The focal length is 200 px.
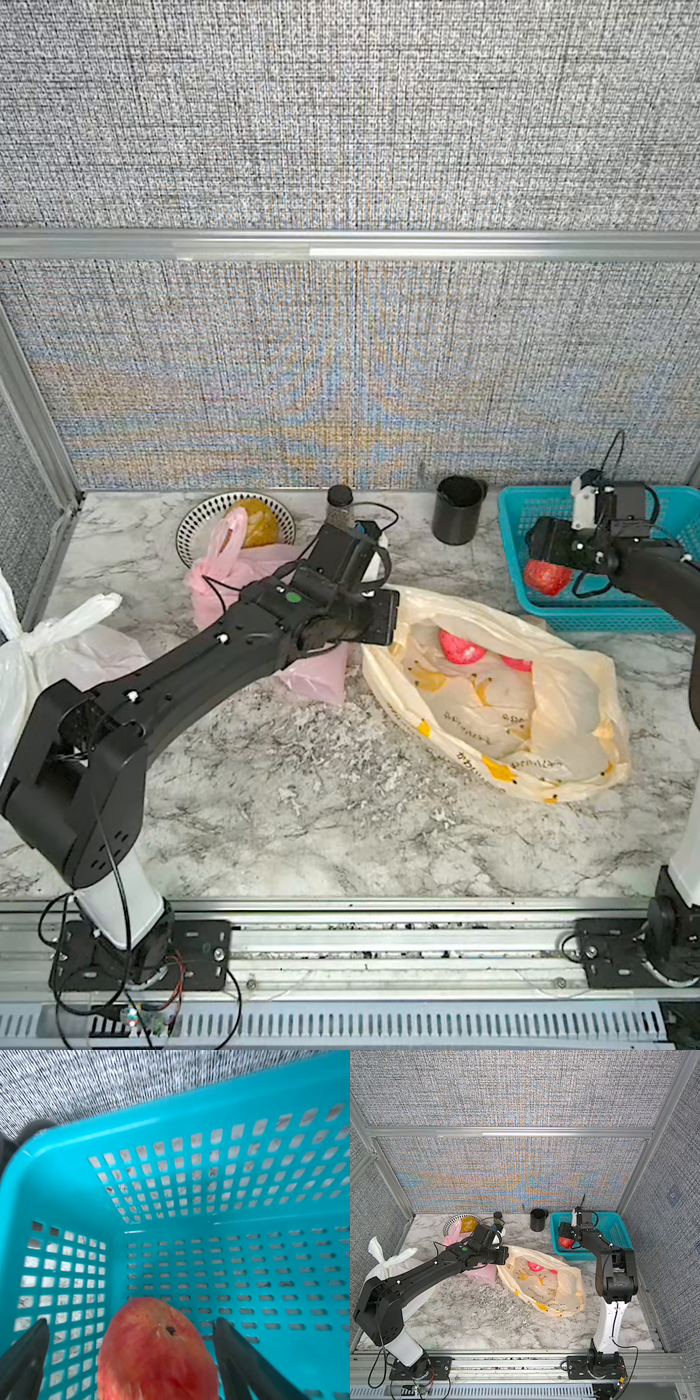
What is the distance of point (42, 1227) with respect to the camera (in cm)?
11.2

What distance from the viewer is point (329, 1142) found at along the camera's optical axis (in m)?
0.13

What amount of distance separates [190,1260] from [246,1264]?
44 millimetres

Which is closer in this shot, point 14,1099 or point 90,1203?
point 90,1203

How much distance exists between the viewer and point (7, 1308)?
0.272ft

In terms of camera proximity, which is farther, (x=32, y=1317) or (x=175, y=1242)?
(x=175, y=1242)

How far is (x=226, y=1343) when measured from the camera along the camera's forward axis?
9.1cm

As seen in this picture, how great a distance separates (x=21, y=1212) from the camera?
0.317 ft

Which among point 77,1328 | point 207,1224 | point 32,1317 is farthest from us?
point 207,1224

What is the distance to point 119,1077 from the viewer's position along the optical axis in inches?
8.26

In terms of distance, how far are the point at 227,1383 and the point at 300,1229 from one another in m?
0.13

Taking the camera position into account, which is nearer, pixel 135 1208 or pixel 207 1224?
pixel 135 1208

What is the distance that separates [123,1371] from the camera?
0.09 m

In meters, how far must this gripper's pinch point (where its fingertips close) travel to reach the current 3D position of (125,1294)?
0.09

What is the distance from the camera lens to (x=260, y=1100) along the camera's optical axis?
0.331ft

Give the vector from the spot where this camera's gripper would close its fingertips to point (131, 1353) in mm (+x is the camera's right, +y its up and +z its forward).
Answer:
(-2, -12, 3)

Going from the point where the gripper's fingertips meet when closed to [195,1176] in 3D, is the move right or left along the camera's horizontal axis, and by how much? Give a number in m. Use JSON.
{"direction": "right", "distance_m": 0.033}

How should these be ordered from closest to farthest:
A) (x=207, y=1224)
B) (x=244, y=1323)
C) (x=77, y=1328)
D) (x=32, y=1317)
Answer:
(x=32, y=1317)
(x=77, y=1328)
(x=244, y=1323)
(x=207, y=1224)

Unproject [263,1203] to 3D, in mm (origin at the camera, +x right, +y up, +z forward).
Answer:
(65, 16, 170)

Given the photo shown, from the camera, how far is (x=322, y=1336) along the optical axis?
16.3cm

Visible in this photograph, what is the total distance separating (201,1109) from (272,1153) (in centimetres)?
5.4

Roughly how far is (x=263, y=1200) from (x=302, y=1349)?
100 mm

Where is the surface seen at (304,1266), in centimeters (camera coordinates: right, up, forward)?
(9.4, -2.9, 17.4)

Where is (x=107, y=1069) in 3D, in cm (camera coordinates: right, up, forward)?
(-7.4, 16.0, 20.0)

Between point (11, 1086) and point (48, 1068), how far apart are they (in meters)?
0.06

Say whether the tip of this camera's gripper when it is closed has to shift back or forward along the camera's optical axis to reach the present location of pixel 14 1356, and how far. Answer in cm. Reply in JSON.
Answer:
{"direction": "back", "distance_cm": 3.3}

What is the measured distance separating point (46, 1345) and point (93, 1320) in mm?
66
